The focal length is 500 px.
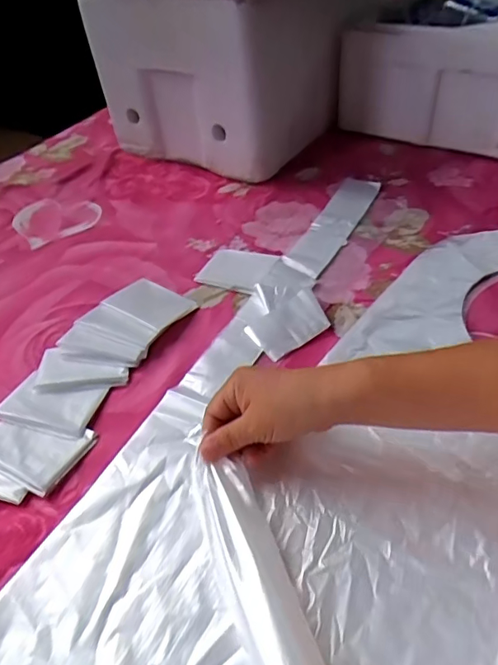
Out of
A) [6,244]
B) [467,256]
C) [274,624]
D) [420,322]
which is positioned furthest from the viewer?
[6,244]

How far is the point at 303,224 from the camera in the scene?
0.623 meters

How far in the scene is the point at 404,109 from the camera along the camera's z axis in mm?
782

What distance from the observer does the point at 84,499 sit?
0.387m

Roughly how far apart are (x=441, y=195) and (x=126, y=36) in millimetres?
457

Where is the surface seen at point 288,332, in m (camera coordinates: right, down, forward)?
(0.038, 0.000, 0.493)

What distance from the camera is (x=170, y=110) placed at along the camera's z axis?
0.708m

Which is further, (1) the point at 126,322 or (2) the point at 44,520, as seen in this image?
(1) the point at 126,322

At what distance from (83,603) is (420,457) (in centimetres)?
26.3

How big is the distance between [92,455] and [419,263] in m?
0.384

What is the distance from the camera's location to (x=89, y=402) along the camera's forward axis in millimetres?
450

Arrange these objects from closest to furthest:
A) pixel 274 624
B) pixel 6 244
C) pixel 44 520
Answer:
pixel 274 624 → pixel 44 520 → pixel 6 244

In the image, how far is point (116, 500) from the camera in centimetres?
38.5

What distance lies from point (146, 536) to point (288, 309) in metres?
0.251

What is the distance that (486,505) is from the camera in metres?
0.360

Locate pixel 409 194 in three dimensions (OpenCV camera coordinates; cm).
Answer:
(20.7, -17.8, 64.8)

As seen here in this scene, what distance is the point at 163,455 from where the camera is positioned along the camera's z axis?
41.0 centimetres

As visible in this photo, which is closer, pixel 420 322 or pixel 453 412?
pixel 453 412

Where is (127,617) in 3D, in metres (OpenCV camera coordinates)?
(-0.079, 0.185, 0.327)

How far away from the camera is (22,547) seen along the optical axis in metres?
0.366

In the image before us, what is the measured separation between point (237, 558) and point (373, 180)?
528 millimetres

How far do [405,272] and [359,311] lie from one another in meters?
0.075

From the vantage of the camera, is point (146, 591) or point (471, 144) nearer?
point (146, 591)
